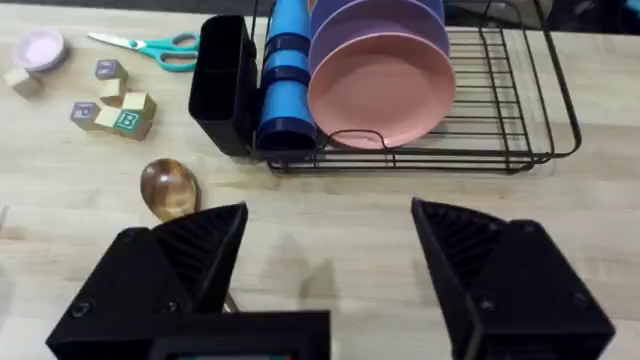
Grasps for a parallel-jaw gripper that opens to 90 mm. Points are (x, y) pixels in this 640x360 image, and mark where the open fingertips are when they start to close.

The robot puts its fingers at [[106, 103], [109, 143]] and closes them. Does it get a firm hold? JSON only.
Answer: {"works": false, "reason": "blocked"}

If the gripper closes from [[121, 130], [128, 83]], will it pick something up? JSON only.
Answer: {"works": false, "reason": "finger_hits_object"}

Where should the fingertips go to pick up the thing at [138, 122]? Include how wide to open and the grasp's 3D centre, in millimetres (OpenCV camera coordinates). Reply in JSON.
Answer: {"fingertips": [[115, 140], [158, 100]], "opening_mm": 86, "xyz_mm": [-280, -82, 547]}

